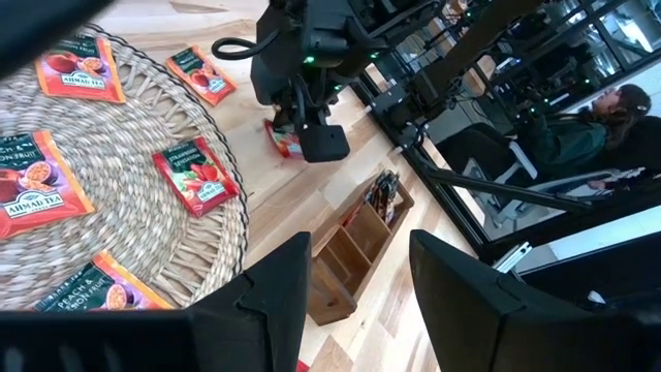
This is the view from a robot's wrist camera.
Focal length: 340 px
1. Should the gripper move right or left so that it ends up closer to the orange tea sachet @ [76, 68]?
left
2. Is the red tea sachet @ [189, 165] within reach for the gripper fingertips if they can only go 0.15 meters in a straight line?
no
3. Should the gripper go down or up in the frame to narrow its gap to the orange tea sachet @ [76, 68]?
up
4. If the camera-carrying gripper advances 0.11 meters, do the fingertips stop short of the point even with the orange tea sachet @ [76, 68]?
yes
